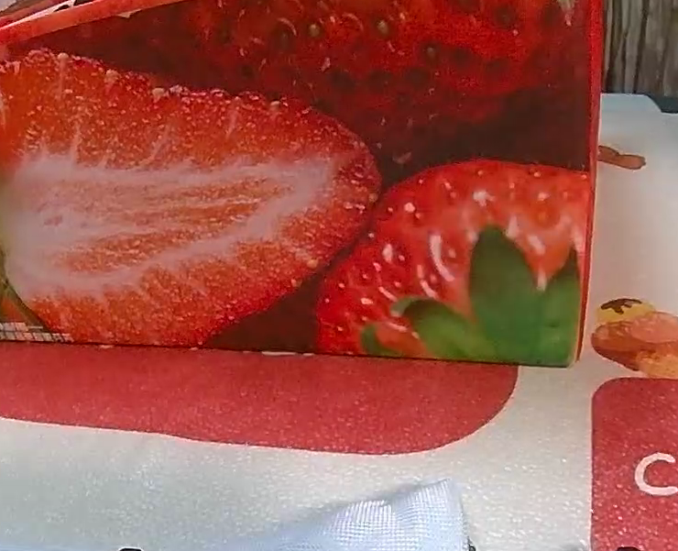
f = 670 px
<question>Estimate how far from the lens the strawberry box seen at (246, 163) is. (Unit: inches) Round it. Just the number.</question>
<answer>8</answer>
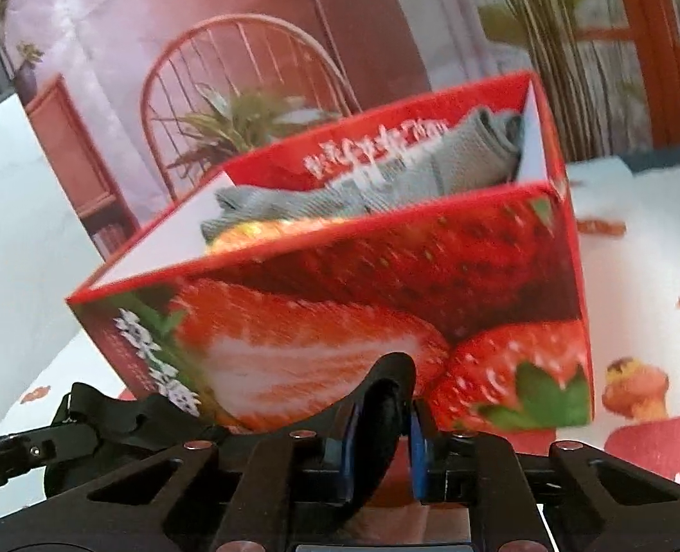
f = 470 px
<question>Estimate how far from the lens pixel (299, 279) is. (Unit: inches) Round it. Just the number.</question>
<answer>8</answer>
